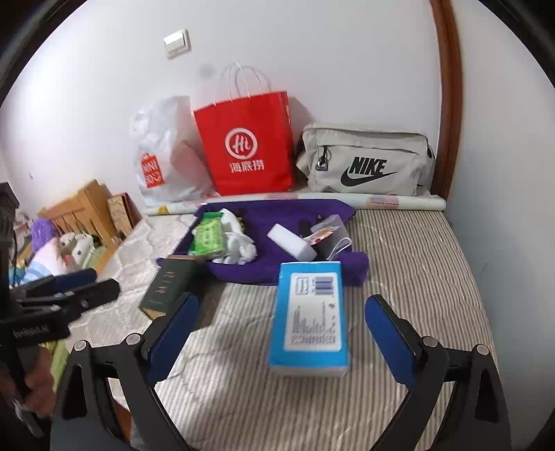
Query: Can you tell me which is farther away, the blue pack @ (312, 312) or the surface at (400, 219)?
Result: I think the surface at (400, 219).
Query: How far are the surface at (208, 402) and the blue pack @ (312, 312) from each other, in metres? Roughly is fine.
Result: About 0.20 metres, straight-line.
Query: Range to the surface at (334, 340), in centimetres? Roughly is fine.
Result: I'd say 22 centimetres.
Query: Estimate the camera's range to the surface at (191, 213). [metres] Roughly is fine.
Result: 0.58 metres.
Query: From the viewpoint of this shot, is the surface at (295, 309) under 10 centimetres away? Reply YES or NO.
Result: NO
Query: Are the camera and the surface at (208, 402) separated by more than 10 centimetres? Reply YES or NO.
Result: YES
